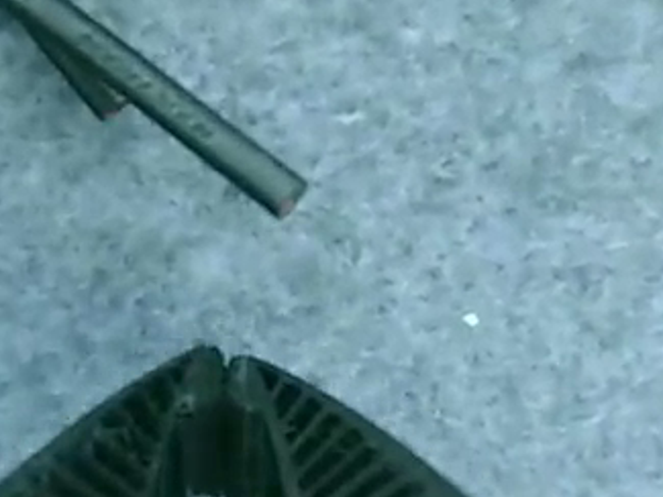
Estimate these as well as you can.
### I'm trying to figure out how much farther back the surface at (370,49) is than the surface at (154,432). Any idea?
Around 2.4 centimetres, I think.

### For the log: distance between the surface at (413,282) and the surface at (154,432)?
About 4.5 centimetres, straight-line.

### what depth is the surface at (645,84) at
Estimated at 13.2 centimetres.

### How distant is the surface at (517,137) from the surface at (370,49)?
It comes to 2.4 centimetres.

